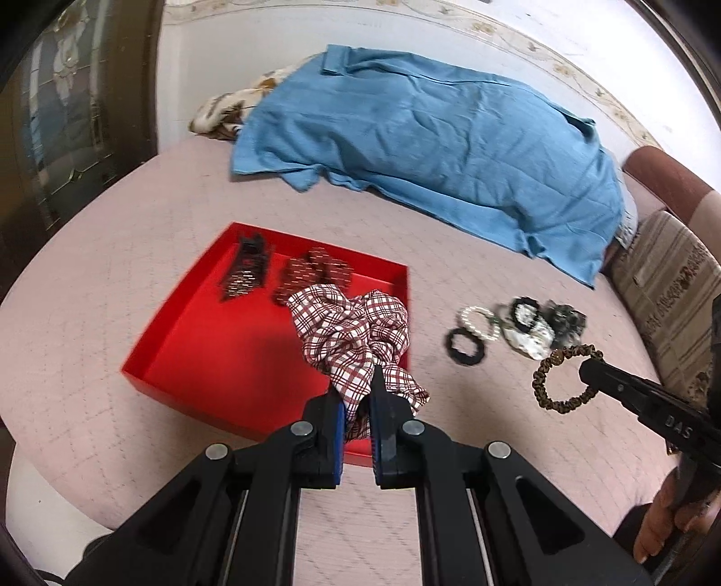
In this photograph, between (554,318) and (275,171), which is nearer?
(554,318)

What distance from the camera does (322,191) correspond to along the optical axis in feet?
1.67

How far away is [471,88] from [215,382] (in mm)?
827

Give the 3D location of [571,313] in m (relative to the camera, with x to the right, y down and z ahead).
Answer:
(0.341, 0.016, 0.346)

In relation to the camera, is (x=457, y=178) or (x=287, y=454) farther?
(x=457, y=178)

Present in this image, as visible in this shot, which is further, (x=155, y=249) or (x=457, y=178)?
(x=457, y=178)

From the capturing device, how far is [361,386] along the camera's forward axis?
0.342 ft

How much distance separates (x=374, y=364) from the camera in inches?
4.66

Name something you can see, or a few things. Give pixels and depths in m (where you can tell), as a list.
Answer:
- red tray (216,352): 0.232 m
- open ring (563,379)
- red patterned scrunchie (311,273): 0.298 m
- striped cushion (667,289)
- pink quilted bed (135,253): 0.296 m
- dark hair clip (246,271): 0.274 m

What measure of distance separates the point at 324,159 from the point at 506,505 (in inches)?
23.75

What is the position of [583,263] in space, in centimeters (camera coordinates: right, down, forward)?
(59.1, -10.4, 54.3)

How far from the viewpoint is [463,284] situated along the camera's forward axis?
1.319ft

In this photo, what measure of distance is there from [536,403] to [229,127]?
829mm

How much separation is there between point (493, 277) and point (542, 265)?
21.1cm

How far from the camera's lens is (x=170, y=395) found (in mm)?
167

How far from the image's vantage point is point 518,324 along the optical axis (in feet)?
1.08

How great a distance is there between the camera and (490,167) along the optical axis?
48.8cm

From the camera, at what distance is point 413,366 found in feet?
0.93
